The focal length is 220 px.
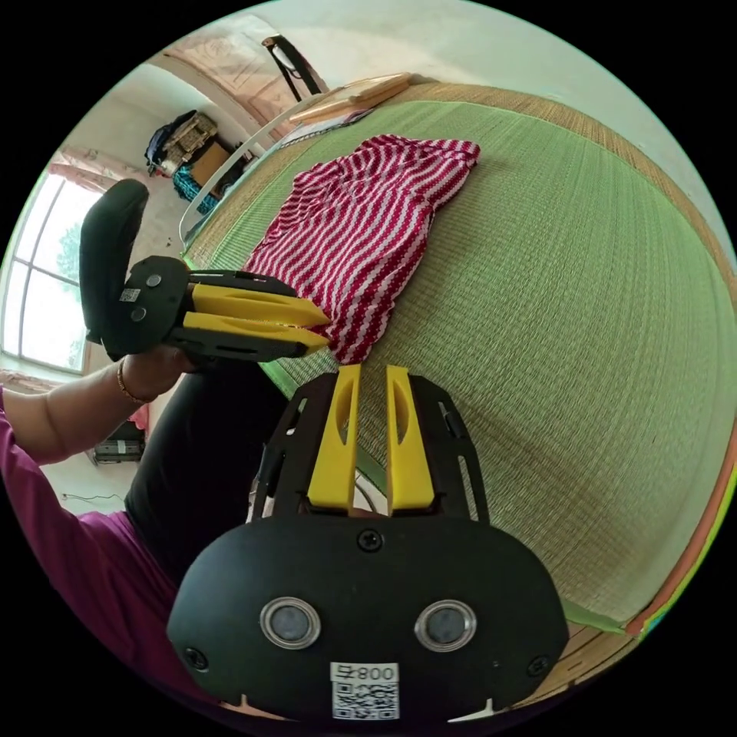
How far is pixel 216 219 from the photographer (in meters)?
0.532

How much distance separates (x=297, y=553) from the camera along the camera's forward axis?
0.132ft

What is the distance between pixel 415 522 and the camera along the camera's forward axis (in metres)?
0.049

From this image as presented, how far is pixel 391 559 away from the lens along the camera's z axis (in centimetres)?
4.1

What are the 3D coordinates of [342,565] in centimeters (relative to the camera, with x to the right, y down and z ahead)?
(-0.7, 4.4, 3.9)

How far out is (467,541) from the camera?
4.3 centimetres

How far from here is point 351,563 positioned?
1.56 inches

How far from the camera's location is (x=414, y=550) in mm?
42

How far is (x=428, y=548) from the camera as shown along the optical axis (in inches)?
1.68

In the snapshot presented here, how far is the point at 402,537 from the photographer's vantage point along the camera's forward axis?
0.148ft
